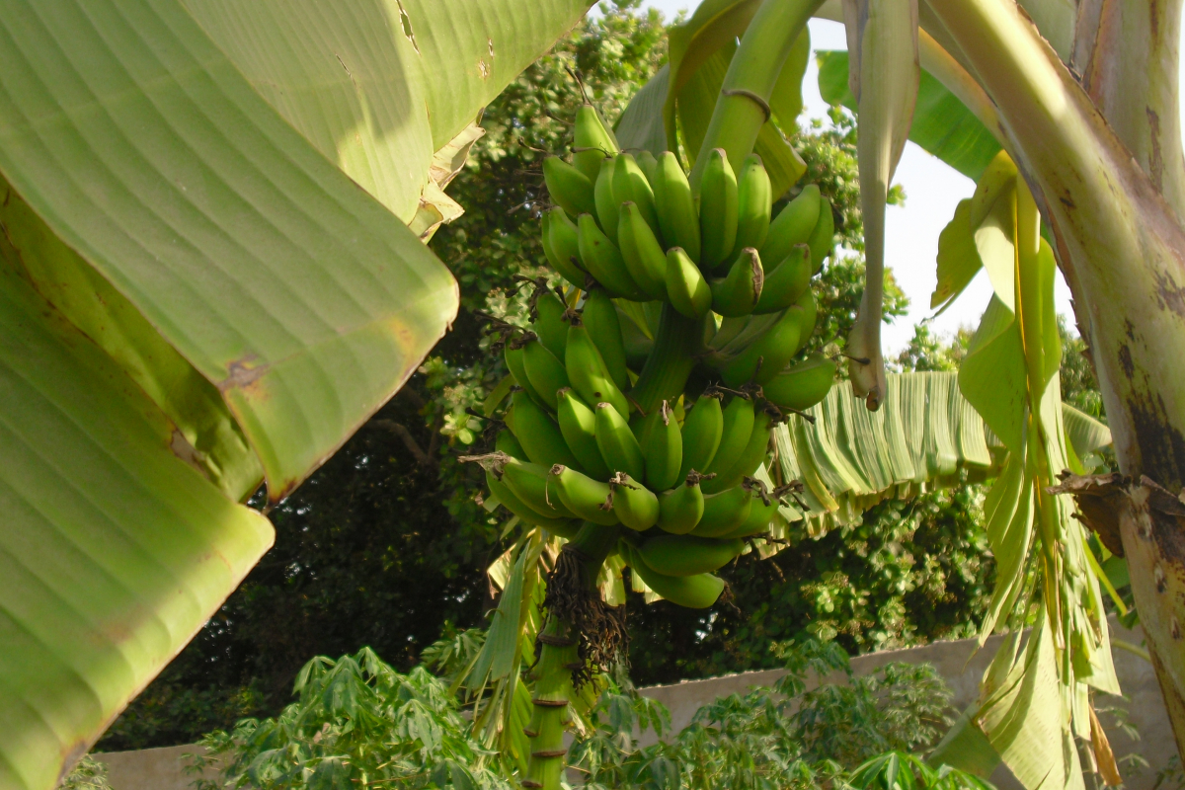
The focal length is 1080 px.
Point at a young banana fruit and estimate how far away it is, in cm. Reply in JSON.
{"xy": [717, 211], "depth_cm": 108.8}
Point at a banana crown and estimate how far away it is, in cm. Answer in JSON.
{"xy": [648, 354], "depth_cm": 114.3}
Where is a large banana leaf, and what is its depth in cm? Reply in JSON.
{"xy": [895, 447], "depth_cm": 197.0}
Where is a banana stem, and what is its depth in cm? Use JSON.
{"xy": [668, 361], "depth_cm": 108.8}
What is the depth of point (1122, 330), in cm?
106.8
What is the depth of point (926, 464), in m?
1.950
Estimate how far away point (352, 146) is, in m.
0.840
